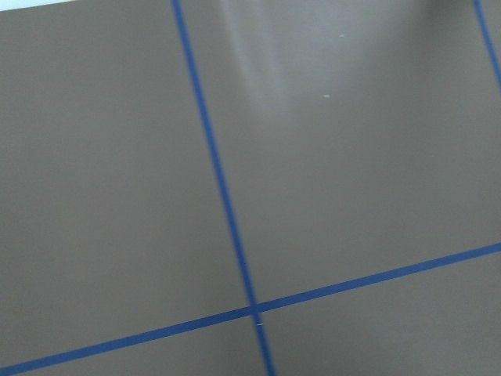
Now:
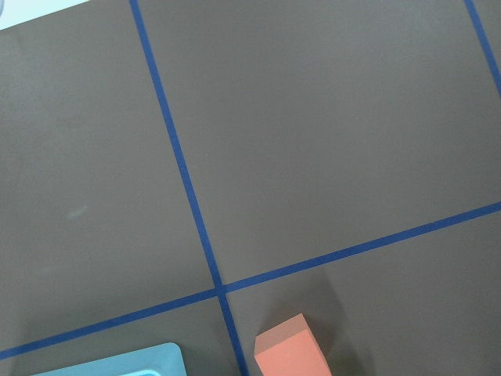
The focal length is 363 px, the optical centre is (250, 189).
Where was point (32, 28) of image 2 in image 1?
out of view
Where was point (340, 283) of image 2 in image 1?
out of view
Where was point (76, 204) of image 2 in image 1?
out of view
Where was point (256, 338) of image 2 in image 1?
out of view
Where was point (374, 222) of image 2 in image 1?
[88, 327]
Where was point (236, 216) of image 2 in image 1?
out of view
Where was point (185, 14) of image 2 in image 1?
out of view
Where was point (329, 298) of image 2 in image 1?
out of view
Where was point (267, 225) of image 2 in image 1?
out of view
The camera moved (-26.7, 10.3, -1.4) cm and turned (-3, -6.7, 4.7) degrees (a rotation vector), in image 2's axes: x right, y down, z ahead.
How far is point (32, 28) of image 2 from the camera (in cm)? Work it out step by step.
Match in image 1: out of view, so can't triangulate
Depth by eye ≈ 46.5 cm
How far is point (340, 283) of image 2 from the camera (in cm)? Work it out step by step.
Match in image 1: out of view, so can't triangulate
Depth by eye ≈ 43.4 cm
